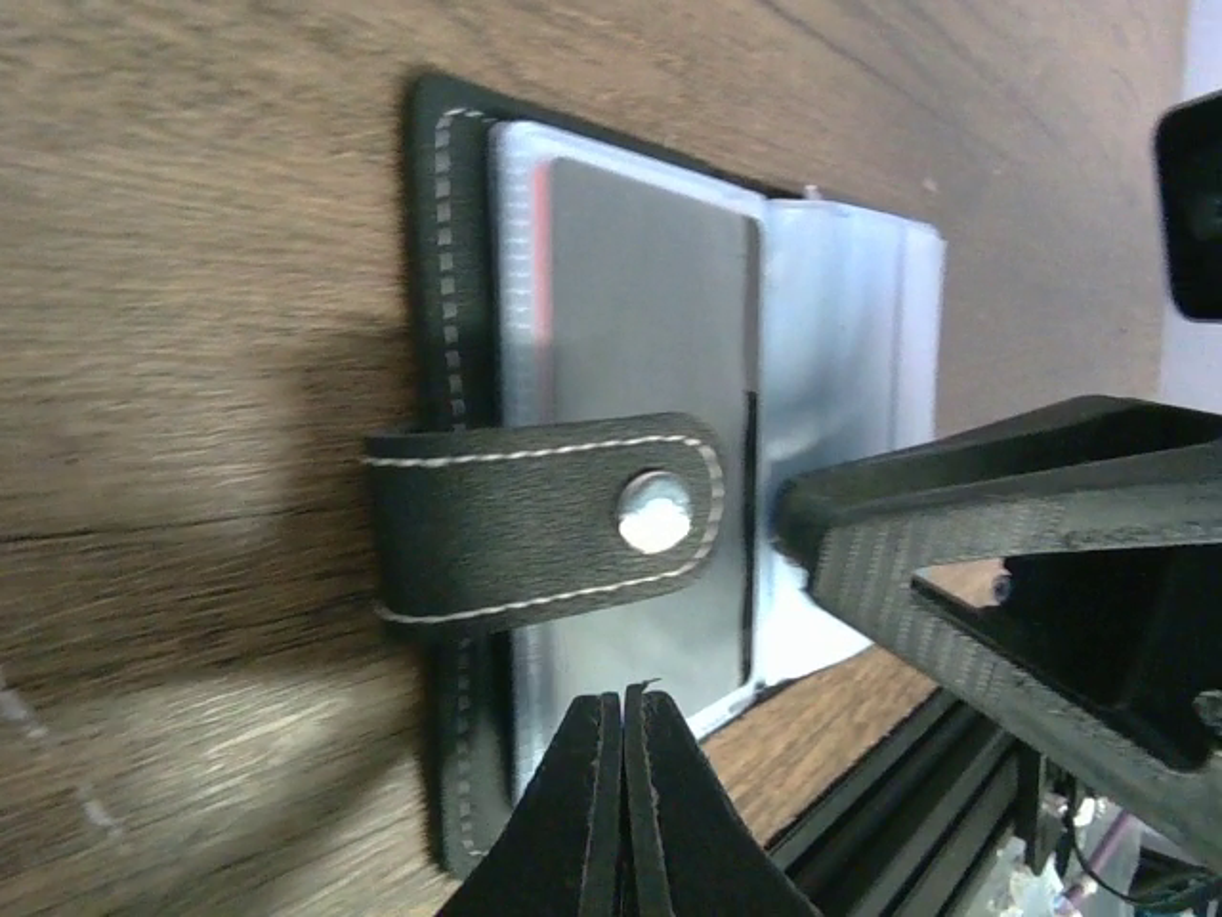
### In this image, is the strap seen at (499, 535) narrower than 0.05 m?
Yes.

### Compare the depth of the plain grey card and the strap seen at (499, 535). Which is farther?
The plain grey card.

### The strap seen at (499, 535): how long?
0.040 m.

